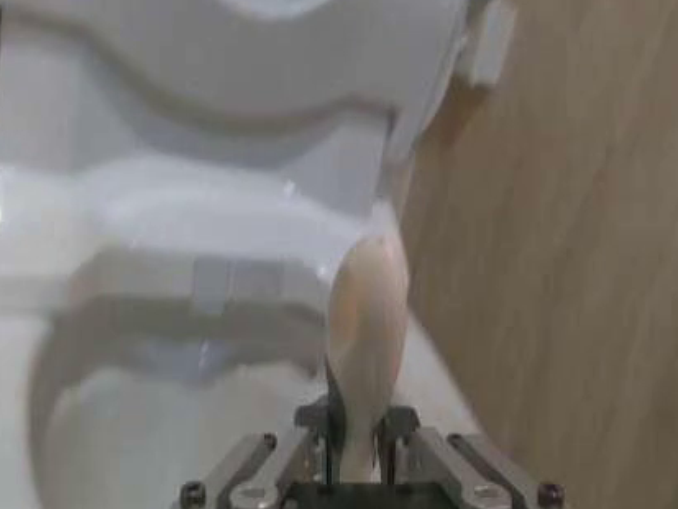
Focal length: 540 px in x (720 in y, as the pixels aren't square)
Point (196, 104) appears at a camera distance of 16 inches.
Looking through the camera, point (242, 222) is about 17 inches away.
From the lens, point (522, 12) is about 30 inches away.
